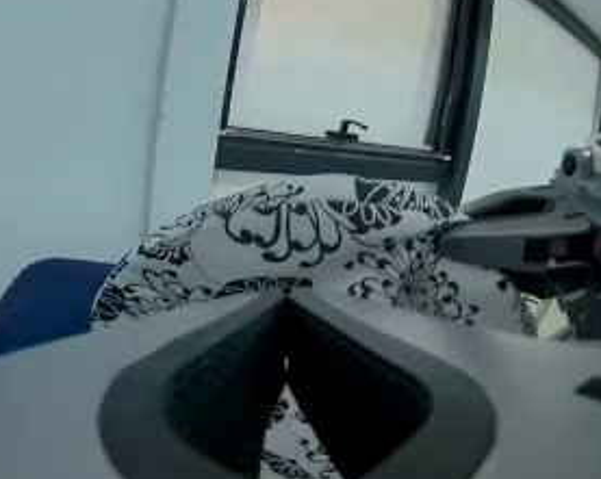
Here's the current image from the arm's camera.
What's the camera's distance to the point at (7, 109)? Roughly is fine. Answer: Approximately 34 centimeters.
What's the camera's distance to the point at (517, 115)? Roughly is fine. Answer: Approximately 131 centimeters.
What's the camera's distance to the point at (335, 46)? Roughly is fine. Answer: Approximately 84 centimeters.
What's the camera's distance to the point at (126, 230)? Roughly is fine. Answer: Approximately 49 centimeters.
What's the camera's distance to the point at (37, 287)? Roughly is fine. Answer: Approximately 33 centimeters.
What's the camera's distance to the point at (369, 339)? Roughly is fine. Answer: Approximately 9 centimeters.
